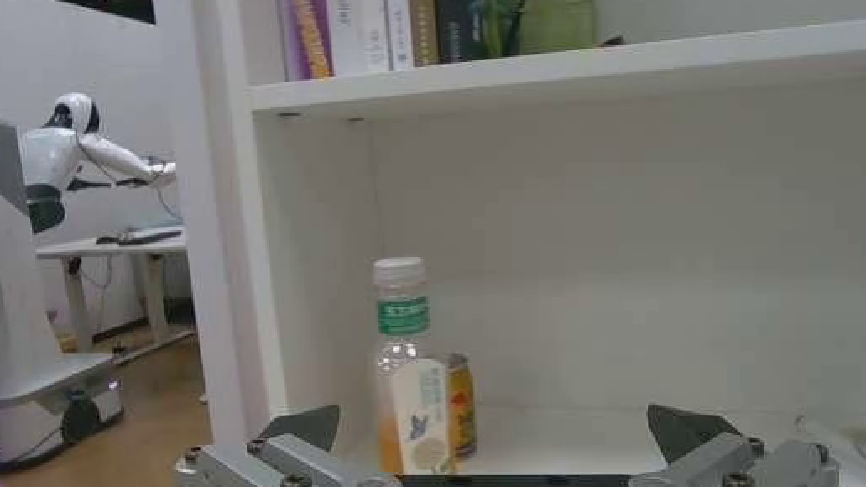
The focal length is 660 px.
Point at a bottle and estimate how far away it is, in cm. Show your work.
Position in the image: (412, 378)
Edges: (373, 368), (441, 364)
Apparent size = √((441 − 373)² + (368 − 364)²) = 68 px
Actual size ≈ 5.4 cm
Distance = focal length × actual size ÷ apparent size = 660 × 5.4 ÷ 68 = 52.4 cm
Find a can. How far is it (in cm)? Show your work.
Position in the image: (464, 408)
Edges: (459, 354), (464, 457)
Apparent size = √((464 − 459)² + (457 − 354)²) = 103 px
Actual size ≈ 9.6 cm
Distance = focal length × actual size ÷ apparent size = 660 × 9.6 ÷ 103 = 61.5 cm
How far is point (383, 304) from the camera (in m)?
0.520
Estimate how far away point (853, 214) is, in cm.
62.2
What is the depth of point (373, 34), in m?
0.520
